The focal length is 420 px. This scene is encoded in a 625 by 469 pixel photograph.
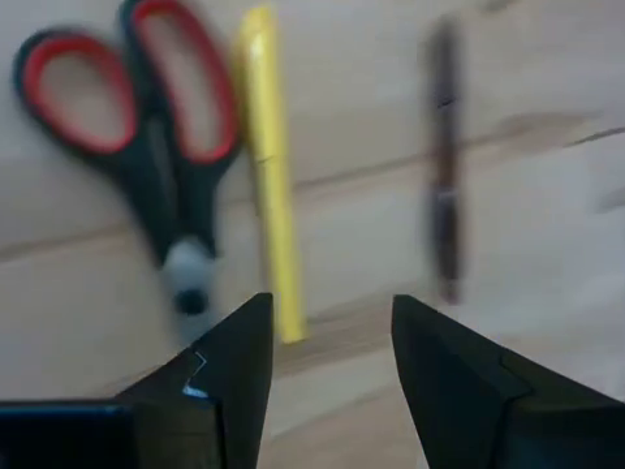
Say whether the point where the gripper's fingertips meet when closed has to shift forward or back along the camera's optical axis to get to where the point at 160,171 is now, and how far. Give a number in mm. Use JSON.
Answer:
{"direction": "forward", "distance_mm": 43}

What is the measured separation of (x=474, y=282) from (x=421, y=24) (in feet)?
0.430

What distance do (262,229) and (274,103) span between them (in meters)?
0.051

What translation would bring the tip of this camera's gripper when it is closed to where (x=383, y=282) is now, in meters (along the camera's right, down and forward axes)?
(0.027, 0.002, 0.088)

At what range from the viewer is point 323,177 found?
18.7cm

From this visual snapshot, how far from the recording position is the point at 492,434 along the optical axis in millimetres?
62

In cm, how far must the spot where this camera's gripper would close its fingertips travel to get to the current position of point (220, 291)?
7.3

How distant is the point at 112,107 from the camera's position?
0.485ft

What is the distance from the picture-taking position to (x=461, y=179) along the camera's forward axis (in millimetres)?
217

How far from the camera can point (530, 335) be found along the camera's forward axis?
23.2 centimetres

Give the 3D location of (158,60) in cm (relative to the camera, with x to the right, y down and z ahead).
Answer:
(-5.7, -6.4, 15.3)

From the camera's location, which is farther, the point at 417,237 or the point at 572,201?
the point at 572,201

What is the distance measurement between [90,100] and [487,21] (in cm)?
19.9

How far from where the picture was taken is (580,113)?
251mm

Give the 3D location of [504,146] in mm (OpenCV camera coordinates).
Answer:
(102, -47, 228)

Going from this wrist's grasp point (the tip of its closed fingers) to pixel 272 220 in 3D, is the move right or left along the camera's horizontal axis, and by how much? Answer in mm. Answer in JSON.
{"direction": "left", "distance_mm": 22}

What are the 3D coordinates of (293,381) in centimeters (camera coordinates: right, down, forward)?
(-0.8, 6.3, 18.0)

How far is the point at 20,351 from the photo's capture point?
0.141 m

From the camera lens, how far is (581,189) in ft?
0.819

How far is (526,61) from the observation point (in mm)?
236

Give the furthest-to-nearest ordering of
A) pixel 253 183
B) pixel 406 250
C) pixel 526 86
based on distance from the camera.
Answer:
pixel 526 86 → pixel 406 250 → pixel 253 183

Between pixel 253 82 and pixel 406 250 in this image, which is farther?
pixel 406 250

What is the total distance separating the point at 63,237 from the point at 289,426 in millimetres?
118

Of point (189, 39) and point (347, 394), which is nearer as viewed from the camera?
point (189, 39)

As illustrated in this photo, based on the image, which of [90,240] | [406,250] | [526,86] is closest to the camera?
[90,240]

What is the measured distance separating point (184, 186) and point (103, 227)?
3.3 centimetres

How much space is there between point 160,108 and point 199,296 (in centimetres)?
7.1
